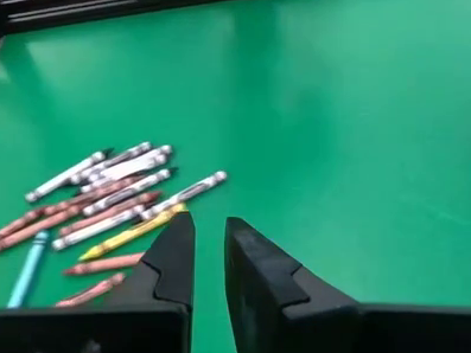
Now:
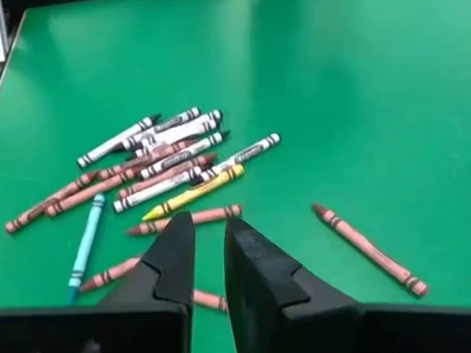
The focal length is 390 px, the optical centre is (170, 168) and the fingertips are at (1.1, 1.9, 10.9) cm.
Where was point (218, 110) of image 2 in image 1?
[170, 145]
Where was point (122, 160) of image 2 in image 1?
[69, 196]
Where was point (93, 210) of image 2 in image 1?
[33, 248]
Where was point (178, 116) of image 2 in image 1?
[129, 151]
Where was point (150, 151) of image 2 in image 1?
[96, 187]
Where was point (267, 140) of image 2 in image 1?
[212, 178]
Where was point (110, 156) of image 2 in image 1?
[59, 192]
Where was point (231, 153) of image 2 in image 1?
[176, 191]
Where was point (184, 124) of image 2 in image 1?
[133, 160]
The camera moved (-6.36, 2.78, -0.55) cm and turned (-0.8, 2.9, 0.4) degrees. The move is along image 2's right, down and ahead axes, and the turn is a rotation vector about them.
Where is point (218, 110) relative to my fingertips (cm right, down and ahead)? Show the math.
In image 1: (170, 145)
Lens distortion: small
Corrected for the turn = (170, 145) rotated by (0.8, -2.9, -0.4) degrees = (150, 140)
Shift in x = 150 - 218 = -68 px
Pixels from centre = 150 - 170 = -20 px
Depth = (focal length * move right - pixels from centre * move ahead) / shift = (390 * (-6.36) - (-20) * (-0.55)) / (-68) = (-2480.4 - 11) / (-68) = -2491.4 / (-68) = 36.6 cm
Right of the camera = (x - centre x) * depth / focal length = (218 - 170) * 36.6 / 390 = 4.5 cm
Down from the camera = (y - centre y) * depth / focal length = (110 - 168) * 36.6 / 390 = -5.4 cm
Offset = (right, down, depth) - fingertips = (4.5, -5.4, 36.6) - (1.1, 1.9, 10.9) = (3.4, -7.3, 25.7) cm
Is that point where the fingertips would close? no
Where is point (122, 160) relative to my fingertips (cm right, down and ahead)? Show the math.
In image 1: (69, 196)
Lens distortion: small
Corrected for the turn = (69, 196) rotated by (0.8, -2.9, -0.4) degrees = (48, 192)
Shift in x = 48 - 122 = -74 px
Pixels from centre = 48 - 170 = -122 px
Depth = (focal length * move right - pixels from centre * move ahead) / shift = (390 * (-6.36) - (-122) * (-0.55)) / (-74) = (-2480.4 - 67.1) / (-74) = -2547.5 / (-74) = 34.4 cm
Right of the camera = (x - centre x) * depth / focal length = (122 - 170) * 34.4 / 390 = -4.2 cm
Down from the camera = (y - centre y) * depth / focal length = (160 - 168) * 34.4 / 390 = -0.7 cm
Offset = (right, down, depth) - fingertips = (-4.2, -0.7, 34.4) - (1.1, 1.9, 10.9) = (-5.3, -2.6, 23.5) cm
Is that point where the fingertips would close? no
